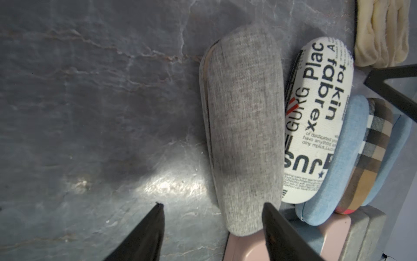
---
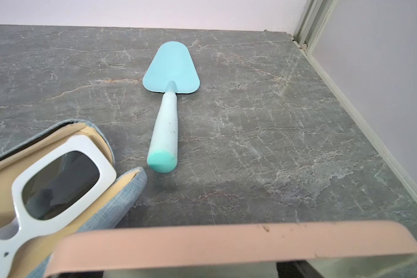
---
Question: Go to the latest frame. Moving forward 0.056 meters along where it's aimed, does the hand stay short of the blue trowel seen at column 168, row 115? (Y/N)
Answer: Y

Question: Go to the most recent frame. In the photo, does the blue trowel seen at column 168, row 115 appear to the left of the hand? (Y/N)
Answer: Y

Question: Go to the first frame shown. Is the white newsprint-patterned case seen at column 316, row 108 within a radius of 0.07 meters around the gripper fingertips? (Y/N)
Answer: N

